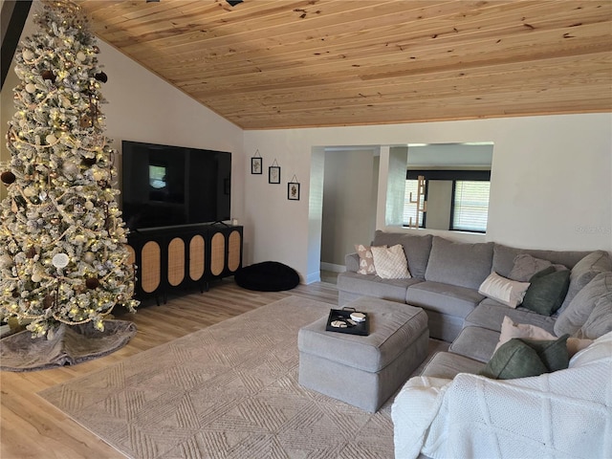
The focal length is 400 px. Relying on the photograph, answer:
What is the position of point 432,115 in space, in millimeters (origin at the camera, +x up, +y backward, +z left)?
(1285, -4488, -1425)

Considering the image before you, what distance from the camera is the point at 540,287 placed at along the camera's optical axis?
327 cm

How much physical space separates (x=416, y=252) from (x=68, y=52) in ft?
12.2

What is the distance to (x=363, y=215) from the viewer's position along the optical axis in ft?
21.4

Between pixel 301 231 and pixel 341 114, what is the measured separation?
5.82 ft

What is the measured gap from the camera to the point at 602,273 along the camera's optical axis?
2.78 m

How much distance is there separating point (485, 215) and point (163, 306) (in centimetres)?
459

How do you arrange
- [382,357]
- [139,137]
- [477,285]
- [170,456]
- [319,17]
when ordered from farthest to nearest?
[139,137] → [477,285] → [319,17] → [382,357] → [170,456]

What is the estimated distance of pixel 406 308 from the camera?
323 cm

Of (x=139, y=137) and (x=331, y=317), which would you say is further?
(x=139, y=137)

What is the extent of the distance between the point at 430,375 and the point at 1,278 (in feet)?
10.4

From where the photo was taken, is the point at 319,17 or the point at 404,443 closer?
the point at 404,443

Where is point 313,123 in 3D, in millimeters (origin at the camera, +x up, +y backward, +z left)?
(1439, -5434, -98)

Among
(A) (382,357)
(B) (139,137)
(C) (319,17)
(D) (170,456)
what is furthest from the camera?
(B) (139,137)

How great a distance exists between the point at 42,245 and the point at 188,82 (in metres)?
2.68

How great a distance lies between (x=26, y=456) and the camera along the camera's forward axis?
2.06 meters

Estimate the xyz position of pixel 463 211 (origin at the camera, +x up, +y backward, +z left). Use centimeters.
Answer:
(27, -612, -241)

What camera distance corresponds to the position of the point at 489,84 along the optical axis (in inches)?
142

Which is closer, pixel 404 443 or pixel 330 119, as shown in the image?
pixel 404 443

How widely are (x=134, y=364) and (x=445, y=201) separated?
197 inches

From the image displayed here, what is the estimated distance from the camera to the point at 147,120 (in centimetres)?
478

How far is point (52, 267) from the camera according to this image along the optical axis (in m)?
3.17

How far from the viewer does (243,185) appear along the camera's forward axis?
629 cm
